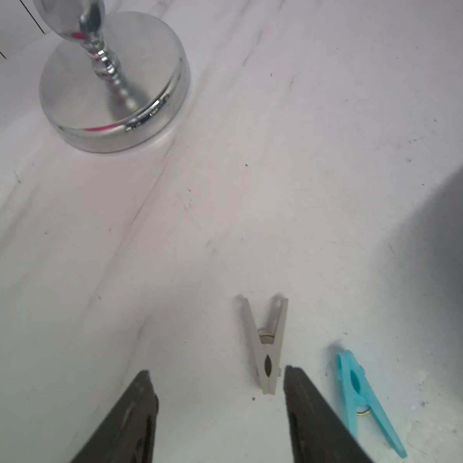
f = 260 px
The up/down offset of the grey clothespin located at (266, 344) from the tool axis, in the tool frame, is 5.0 centimetres down.
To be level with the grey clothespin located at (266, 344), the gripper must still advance 5.8 centimetres.
